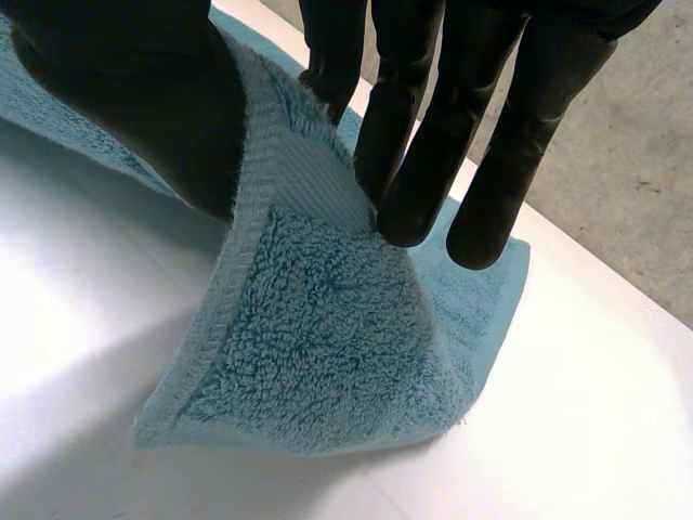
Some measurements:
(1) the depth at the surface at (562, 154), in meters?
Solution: Approx. 0.579 meters.
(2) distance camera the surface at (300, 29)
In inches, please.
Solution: Approx. 27.7 inches.
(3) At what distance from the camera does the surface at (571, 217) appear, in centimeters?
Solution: Approx. 59.7 centimeters.
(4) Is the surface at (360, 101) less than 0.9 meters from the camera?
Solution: Yes.
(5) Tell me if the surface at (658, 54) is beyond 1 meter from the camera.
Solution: No.
